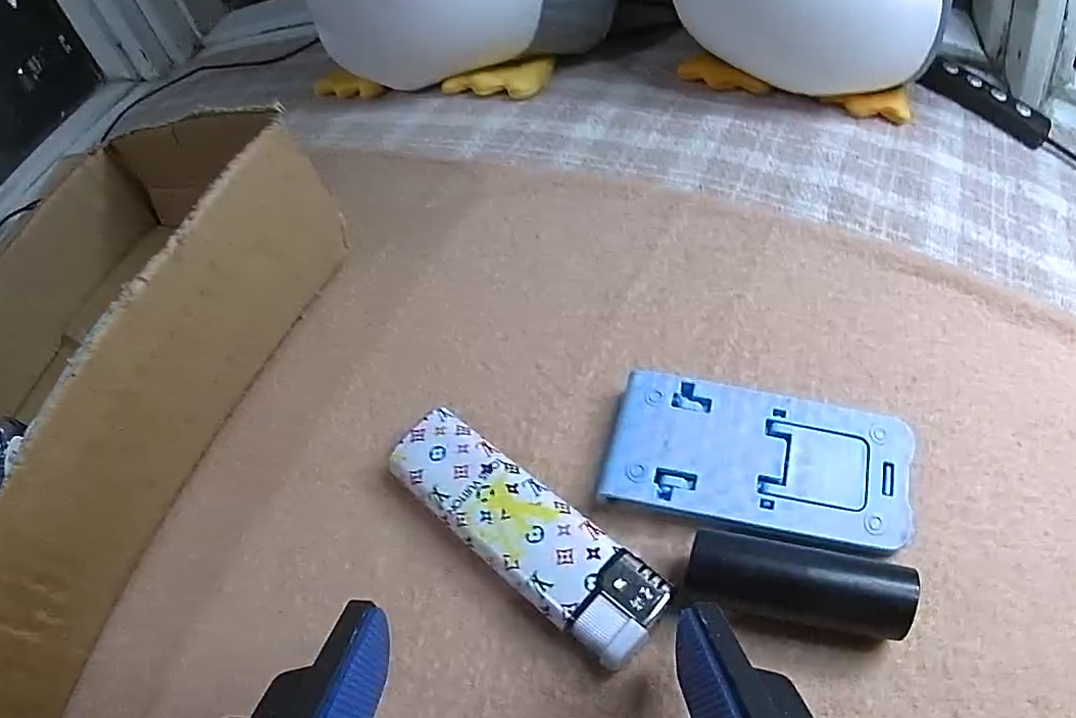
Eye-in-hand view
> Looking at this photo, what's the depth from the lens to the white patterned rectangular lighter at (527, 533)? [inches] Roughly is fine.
About 6in.
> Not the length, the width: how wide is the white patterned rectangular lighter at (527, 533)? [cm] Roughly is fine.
About 2cm, judging by the image.
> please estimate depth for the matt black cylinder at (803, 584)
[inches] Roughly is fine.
The matt black cylinder at (803, 584) sits about 5in away.
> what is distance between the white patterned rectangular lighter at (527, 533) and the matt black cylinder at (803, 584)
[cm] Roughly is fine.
It comes to 6cm.
